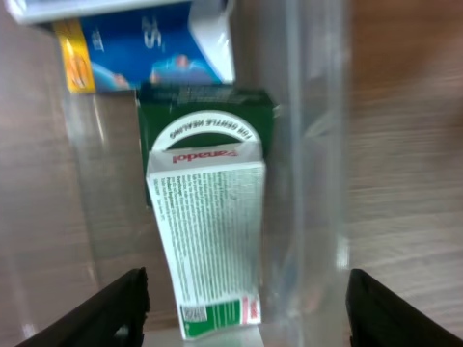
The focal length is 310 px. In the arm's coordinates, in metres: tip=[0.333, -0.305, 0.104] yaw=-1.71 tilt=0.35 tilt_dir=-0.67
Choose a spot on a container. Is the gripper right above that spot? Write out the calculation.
Container: pixel (48, 225)
Going straight down, the gripper lands at: (227, 229)
Offset right in the image ≈ -0.101 m
Offset up in the image ≈ -0.012 m
Image right, in the arm's axes = (cos(yaw), sin(yaw)) = (cos(-1.71), sin(-1.71)) = (-0.139, -0.990)
Image up, in the arm's axes = (-sin(yaw), cos(yaw)) = (0.990, -0.139)
Move = offset right · image right + offset up · image up = -0.101 · (-0.139, -0.990) + (-0.012) · (0.990, -0.139) = (0.002, 0.102) m
Target = tip + move = (0.333, -0.305) + (0.002, 0.102) = (0.335, -0.203) m
Length of the move = √(0.002² + 0.102²) = 0.102 m
Lined up (within 0.02 m)? 0.102 ≥ 0.02, so no
